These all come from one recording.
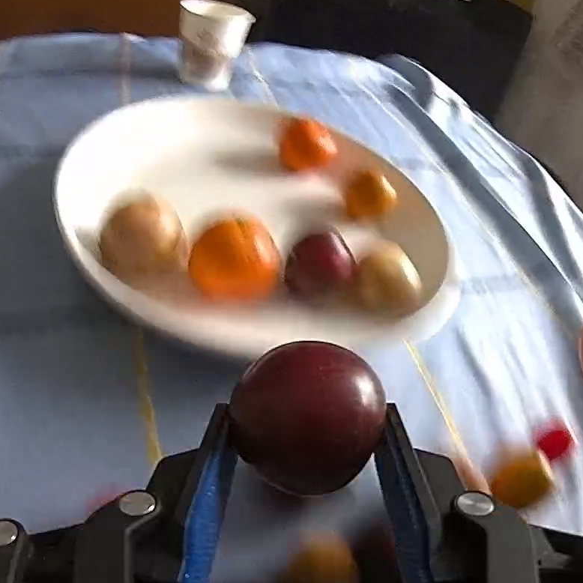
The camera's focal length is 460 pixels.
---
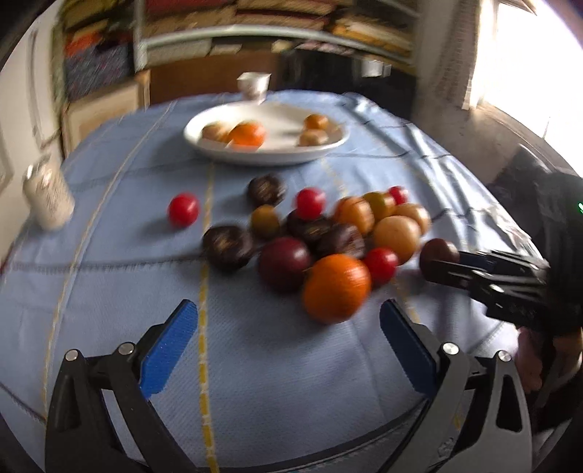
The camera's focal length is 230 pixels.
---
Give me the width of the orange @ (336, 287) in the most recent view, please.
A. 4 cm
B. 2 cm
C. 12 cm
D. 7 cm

A. 4 cm

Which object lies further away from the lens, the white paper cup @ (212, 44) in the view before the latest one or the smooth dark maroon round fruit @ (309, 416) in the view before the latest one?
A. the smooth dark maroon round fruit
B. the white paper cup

B. the white paper cup

